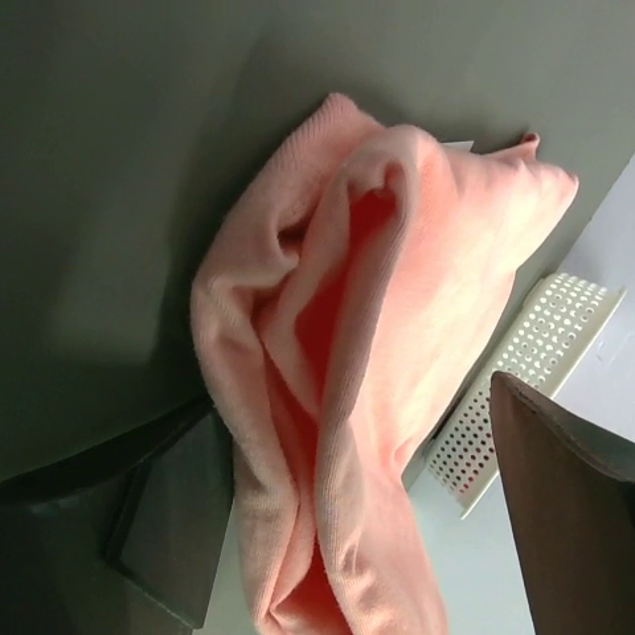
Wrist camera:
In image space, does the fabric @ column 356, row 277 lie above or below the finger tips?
above
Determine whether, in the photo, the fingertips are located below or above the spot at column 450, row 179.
below
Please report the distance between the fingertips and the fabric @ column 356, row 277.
0.057 m
